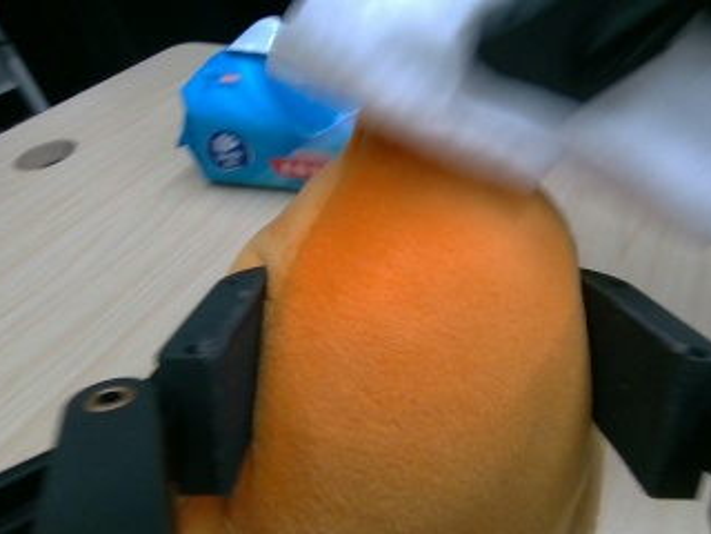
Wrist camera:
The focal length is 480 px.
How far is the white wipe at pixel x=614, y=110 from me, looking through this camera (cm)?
8.8 centimeters from the camera.
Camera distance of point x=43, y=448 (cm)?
The depth is 21.7 centimeters.
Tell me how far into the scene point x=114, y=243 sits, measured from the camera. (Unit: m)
Approximately 0.318 meters.
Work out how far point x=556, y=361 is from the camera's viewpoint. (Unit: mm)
Around 76 millimeters.
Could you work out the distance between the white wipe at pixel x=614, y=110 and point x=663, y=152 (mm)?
Approximately 12 millimeters.
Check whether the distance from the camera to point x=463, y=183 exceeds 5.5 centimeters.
yes
